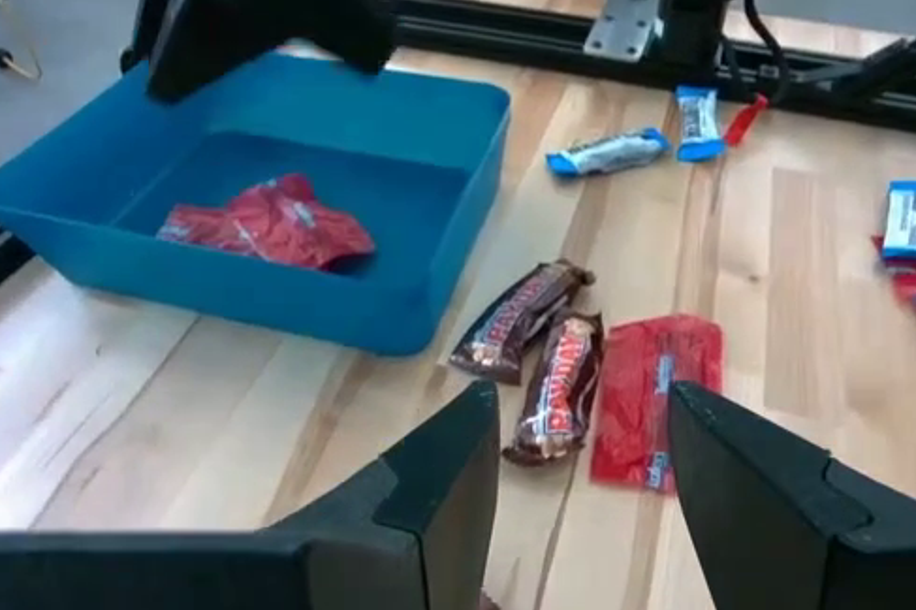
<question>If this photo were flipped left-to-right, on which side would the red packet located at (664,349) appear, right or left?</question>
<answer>left</answer>
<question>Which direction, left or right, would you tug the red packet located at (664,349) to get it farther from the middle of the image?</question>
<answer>right</answer>
